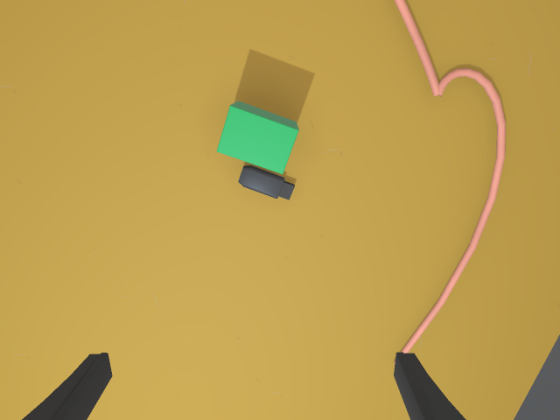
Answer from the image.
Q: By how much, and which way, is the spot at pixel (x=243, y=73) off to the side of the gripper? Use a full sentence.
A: The lateral move that lines the hand up with the spot at pixel (x=243, y=73) is 24 mm to the left.
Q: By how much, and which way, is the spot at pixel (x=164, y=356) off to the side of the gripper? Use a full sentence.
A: The lateral move that lines the hand up with the spot at pixel (x=164, y=356) is 121 mm to the left.
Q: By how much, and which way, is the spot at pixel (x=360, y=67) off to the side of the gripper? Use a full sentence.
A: The lateral move that lines the hand up with the spot at pixel (x=360, y=67) is 74 mm to the right.
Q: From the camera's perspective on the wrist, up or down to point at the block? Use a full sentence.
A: Judging by the wrist camera, the tool tip reaches alignment with the block by moving up.
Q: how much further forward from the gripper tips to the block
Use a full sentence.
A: Along the gripper's pointing direction, the block lies ahead of the fingertips by 182 mm.
